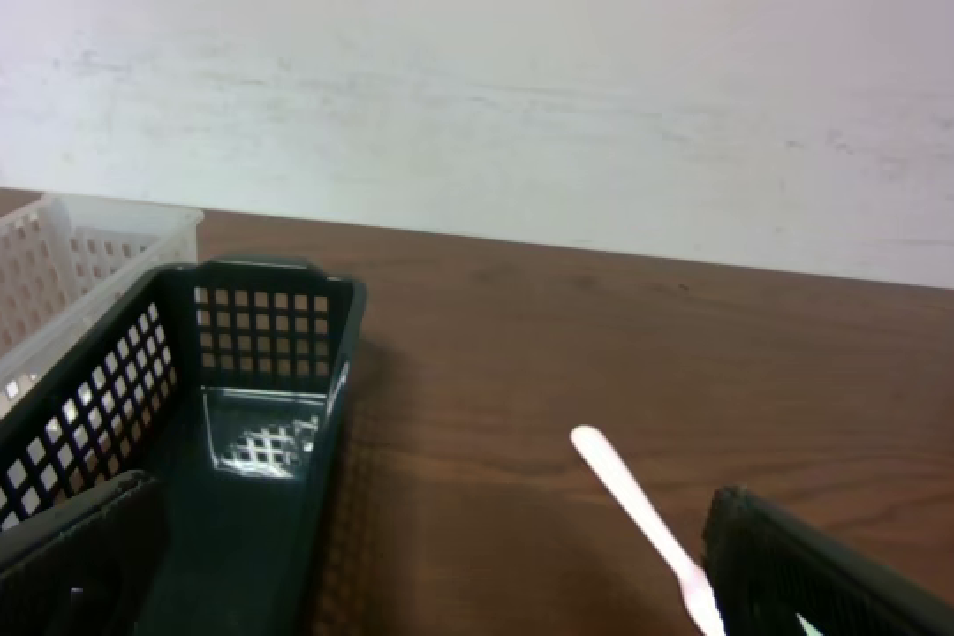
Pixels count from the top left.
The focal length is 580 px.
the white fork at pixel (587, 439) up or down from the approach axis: down
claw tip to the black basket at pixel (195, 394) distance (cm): 31.8
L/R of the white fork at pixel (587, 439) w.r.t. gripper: right
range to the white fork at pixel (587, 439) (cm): 35.8
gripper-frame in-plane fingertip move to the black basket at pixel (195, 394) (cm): 15.5 left, 13.0 down
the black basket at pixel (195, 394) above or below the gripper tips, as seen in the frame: above
